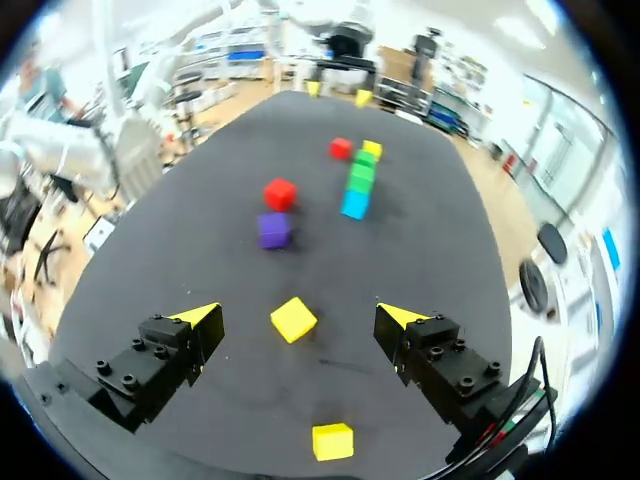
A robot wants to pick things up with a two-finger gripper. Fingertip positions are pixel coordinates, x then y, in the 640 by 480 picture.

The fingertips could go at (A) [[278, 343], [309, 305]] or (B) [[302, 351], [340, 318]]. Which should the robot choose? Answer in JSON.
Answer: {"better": "A", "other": "slips"}

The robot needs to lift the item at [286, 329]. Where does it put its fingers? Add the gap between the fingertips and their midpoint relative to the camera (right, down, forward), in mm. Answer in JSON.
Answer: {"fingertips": [[271, 338], [313, 309]], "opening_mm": 52, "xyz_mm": [-13, 90, 194]}

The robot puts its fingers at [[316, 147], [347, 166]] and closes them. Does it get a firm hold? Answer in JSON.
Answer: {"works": false, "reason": "misses"}

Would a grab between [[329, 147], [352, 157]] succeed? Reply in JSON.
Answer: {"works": true}

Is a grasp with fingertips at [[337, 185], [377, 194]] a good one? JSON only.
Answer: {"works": true}

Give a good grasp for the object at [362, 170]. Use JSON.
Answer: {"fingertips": [[340, 187], [374, 196]]}

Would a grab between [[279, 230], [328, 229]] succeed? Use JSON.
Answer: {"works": false, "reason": "finger_hits_object"}

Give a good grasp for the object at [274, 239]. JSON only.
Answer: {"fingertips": [[253, 236], [295, 234]]}

